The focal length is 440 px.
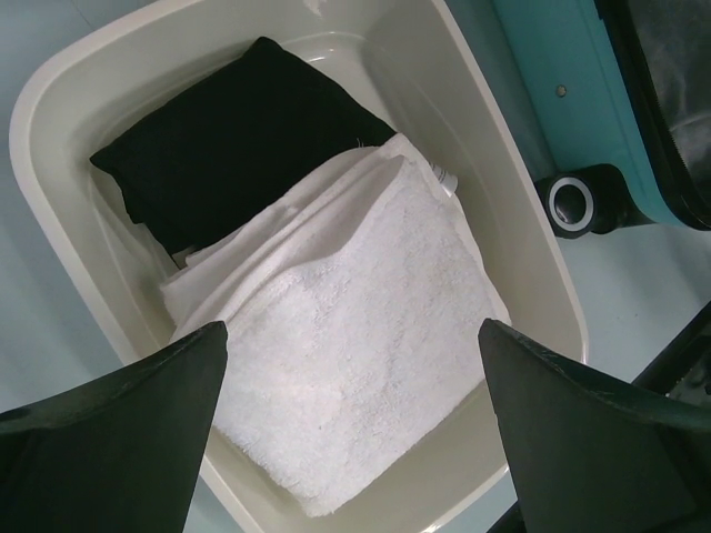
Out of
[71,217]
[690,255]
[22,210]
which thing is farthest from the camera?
[690,255]

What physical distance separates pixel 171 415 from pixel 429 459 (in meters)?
0.281

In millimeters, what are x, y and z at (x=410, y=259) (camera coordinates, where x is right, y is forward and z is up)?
(32, 274, 7)

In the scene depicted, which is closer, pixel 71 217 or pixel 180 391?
pixel 180 391

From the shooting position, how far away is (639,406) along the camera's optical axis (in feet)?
0.236

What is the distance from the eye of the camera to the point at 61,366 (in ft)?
0.927

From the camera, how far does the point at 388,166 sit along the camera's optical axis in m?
0.268

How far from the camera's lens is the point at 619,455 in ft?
0.230

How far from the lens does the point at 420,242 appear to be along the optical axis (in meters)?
0.275

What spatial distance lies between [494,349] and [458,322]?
17.5 centimetres

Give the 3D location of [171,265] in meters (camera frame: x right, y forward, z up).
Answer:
(-0.131, 0.301, 0.003)

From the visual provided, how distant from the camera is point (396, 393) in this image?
295 mm

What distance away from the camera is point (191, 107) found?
10.62 inches

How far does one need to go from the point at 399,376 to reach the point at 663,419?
23.8 cm

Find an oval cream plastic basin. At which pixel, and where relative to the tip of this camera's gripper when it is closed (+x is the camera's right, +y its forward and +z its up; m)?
[44,100], offset (-0.154, 0.064, 0.102)

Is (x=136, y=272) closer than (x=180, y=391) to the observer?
No

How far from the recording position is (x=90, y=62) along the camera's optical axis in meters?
0.220

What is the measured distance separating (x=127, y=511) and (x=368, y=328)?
0.197 meters
